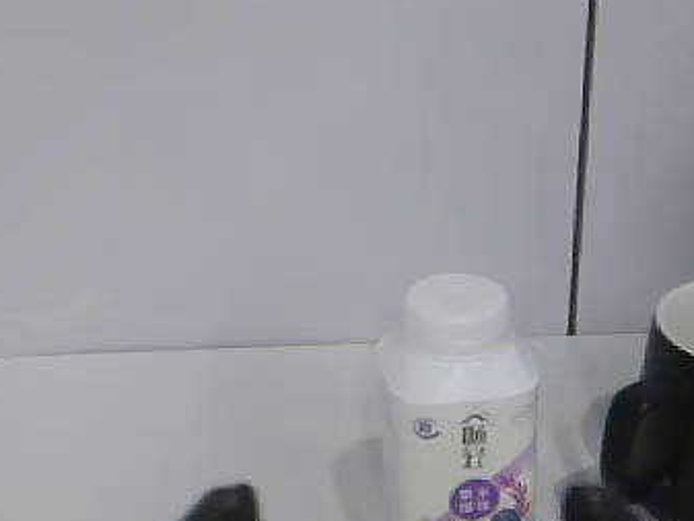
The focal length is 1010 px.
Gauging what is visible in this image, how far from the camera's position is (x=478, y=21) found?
1.809 feet

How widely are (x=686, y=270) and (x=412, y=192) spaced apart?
177mm

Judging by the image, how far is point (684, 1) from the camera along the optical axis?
548 mm

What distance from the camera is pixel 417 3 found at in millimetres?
548

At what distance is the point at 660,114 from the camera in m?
0.574

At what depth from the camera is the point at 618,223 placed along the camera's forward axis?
599 millimetres

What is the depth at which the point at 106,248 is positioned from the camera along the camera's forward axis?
1.980ft

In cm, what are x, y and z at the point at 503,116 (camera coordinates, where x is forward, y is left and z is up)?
(57.3, -8.9, 8.2)

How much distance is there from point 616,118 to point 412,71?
0.120 m

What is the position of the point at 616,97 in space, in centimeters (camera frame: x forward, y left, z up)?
(56.9, -15.2, 9.2)

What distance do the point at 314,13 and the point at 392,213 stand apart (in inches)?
4.83

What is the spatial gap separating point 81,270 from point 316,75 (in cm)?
18.3

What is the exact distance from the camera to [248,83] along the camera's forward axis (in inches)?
22.26

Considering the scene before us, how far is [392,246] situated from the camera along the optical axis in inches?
23.77

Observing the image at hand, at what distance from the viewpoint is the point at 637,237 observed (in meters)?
0.603

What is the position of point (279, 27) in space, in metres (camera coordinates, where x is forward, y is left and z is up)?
(0.553, 0.036, 0.126)
